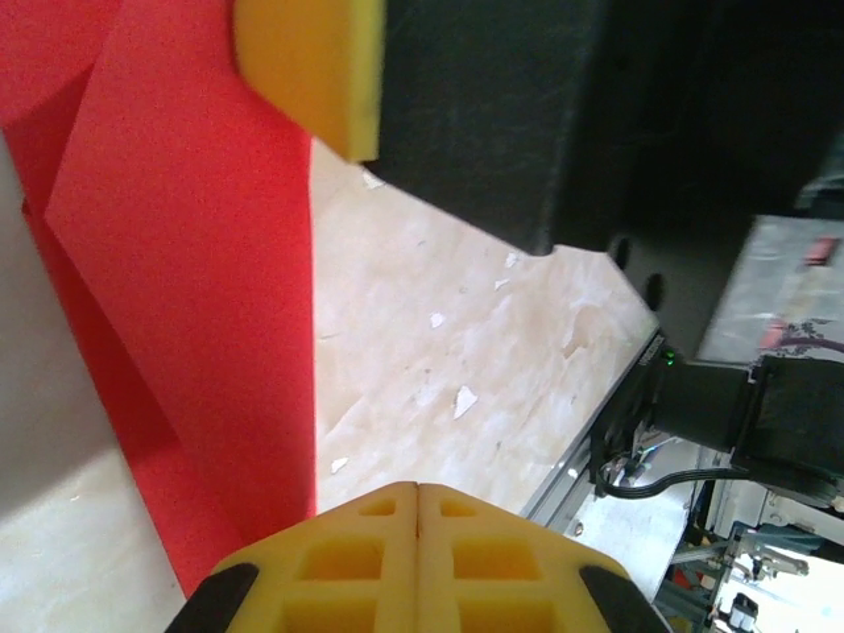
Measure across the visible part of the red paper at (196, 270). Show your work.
True size ≈ 4.7 cm
Endpoints: (109, 322), (308, 204)
Size in pixels = sqrt((308 - 109)^2 + (322 - 204)^2) = 231 px
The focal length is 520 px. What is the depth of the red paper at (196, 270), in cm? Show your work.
Depth = focal length * true size / size in pixels = 520 * 4.7 / 231 = 10.6 cm
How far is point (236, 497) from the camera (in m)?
0.122
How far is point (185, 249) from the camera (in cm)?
9.9
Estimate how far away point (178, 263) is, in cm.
9.9
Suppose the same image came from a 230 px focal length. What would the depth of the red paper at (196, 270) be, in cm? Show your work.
Depth = focal length * true size / size in pixels = 230 * 4.7 / 231 = 4.7 cm
